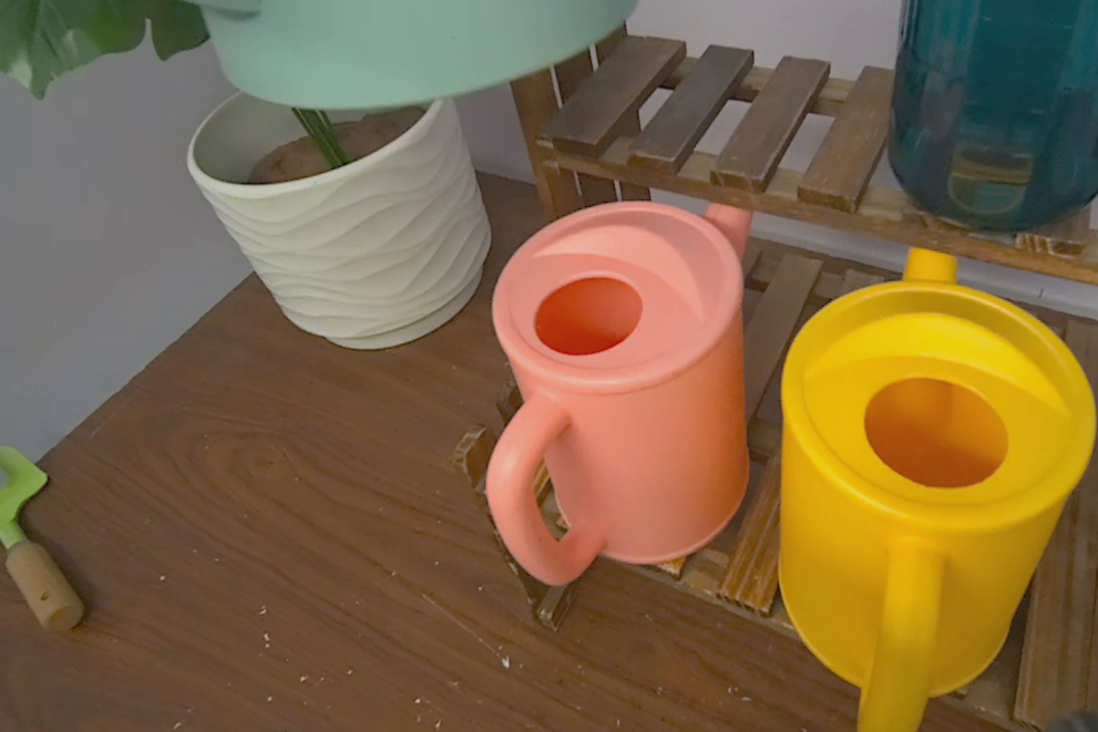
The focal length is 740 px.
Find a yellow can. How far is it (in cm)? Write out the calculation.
Position in the image: (934, 385)
Edge pixels: (819, 659), (991, 295)
Size in pixels = √((991 - 819)² + (659 - 295)²) = 403 px
True size ≈ 13.8 cm
Distance from the camera = focal length · true size / size in pixels = 740 · 13.8 / 403 = 25.3 cm
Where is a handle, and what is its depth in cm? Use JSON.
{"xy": [557, 562], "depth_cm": 29.7}
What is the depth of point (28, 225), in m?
0.598
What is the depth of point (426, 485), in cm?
56.3
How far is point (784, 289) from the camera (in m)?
0.420
